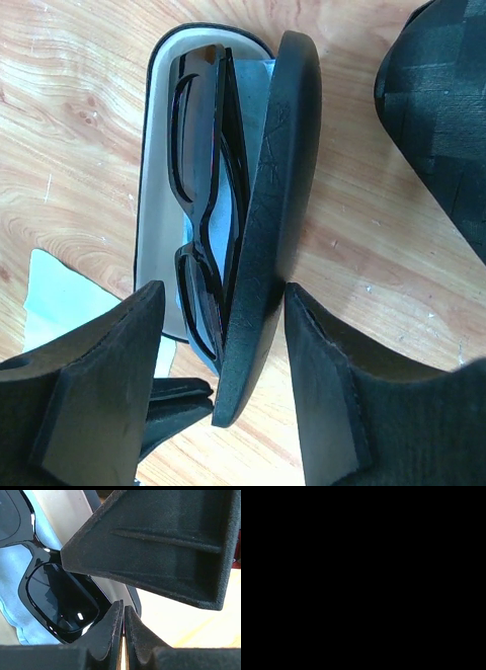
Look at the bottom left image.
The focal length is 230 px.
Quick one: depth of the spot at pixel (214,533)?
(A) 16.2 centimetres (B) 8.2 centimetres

B

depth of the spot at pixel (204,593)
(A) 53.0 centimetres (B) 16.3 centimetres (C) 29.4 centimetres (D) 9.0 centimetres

D

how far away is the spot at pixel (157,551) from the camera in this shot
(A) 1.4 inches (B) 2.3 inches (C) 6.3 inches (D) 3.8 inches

D

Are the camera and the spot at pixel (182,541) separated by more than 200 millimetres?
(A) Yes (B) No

B

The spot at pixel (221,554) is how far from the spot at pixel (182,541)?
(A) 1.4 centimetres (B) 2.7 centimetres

A

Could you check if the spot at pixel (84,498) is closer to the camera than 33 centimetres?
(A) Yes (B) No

A

